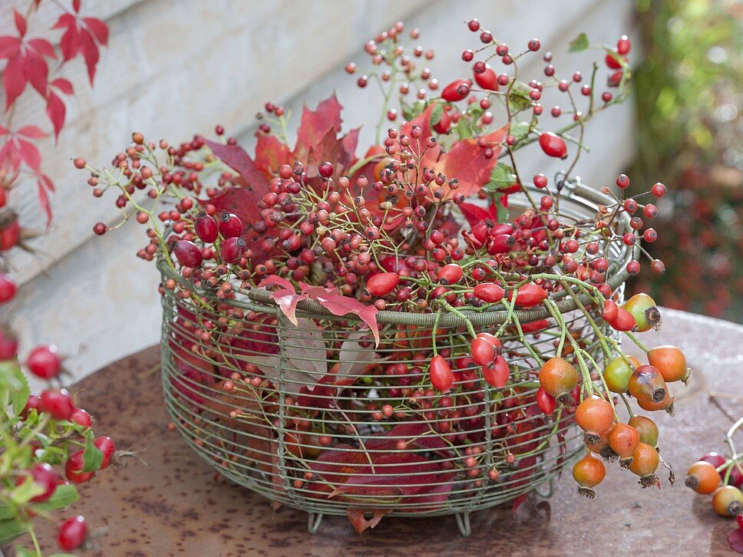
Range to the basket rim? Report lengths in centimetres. 79.5
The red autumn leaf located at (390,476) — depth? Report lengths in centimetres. 84.3
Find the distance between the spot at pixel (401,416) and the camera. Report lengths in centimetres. 84.4
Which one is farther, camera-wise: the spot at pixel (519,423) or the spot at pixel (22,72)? spot at pixel (22,72)
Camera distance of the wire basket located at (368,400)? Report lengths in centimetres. 85.5
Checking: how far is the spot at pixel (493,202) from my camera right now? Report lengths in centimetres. 92.6
